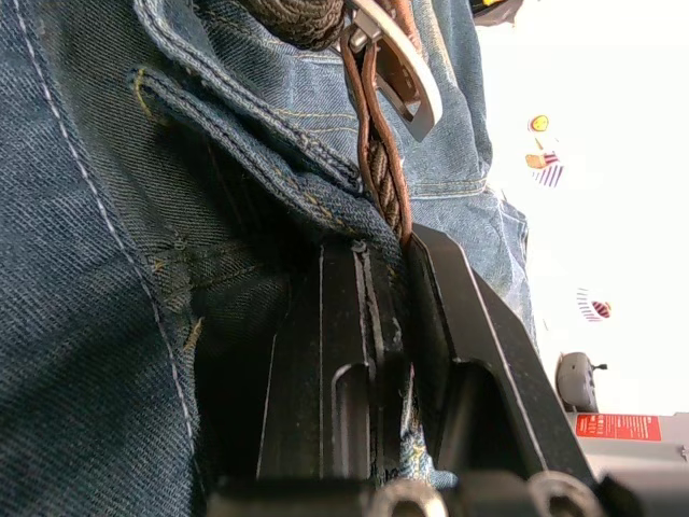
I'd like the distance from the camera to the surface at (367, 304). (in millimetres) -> 69 millimetres
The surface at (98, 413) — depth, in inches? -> 2.9 inches
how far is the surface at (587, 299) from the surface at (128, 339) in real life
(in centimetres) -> 60.1 centimetres
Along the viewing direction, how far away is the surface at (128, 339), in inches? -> 3.1 inches
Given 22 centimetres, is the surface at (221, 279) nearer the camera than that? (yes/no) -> Yes
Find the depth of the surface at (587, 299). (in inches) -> 21.9 inches
